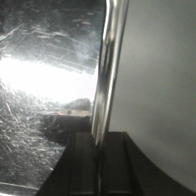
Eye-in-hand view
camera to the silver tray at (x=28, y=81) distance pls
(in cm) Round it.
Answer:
15 centimeters
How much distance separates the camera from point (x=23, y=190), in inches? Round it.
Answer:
6 inches
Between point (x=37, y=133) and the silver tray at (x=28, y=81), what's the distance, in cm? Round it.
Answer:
4 centimeters
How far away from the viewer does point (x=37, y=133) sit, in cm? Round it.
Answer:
15 centimeters
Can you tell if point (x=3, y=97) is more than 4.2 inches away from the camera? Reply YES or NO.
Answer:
YES
